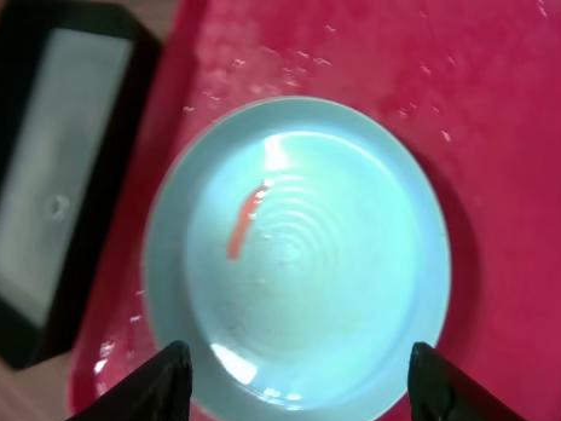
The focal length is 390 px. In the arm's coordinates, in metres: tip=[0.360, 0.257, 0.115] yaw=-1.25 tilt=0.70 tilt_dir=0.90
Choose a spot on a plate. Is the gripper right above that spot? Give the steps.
Plate: at (296, 255)
Where the gripper would land: (394, 314)
Offset right in the picture ~ -0.056 m
Offset up in the picture ~ 0.031 m
Picture right, in the arm's axes = (cos(yaw), sin(yaw)) = (cos(-1.25), sin(-1.25)) = (0.315, -0.949)
Picture up, in the arm's axes = (-sin(yaw), cos(yaw)) = (0.949, 0.315)
Move = offset right * picture right + offset up * picture up = -0.056 * (0.315, -0.949) + 0.031 * (0.949, 0.315) = (0.012, 0.063) m
Goal = tip + move = (0.360, 0.257) + (0.012, 0.063) = (0.372, 0.320) m
Distance to move = sqrt(0.012**2 + 0.063**2) = 0.064 m
Lined up (within 0.02 m)? 0.064 >= 0.02, so no
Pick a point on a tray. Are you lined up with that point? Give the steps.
Tray: at (527, 91)
Where the gripper would land: (394, 314)
Offset right in the picture ~ 0.065 m
Offset up in the picture ~ 0.107 m
Picture right, in the arm's axes = (cos(yaw), sin(yaw)) = (cos(-1.25), sin(-1.25)) = (0.315, -0.949)
Picture up, in the arm's axes = (-sin(yaw), cos(yaw)) = (0.949, 0.315)
Move = offset right * picture right + offset up * picture up = 0.065 * (0.315, -0.949) + 0.107 * (0.949, 0.315) = (0.122, -0.028) m
Goal = tip + move = (0.360, 0.257) + (0.122, -0.028) = (0.482, 0.229) m
Distance to move = sqrt(0.122**2 + (-0.028)**2) = 0.125 m
Lined up (within 0.02 m)? 0.125 >= 0.02, so no
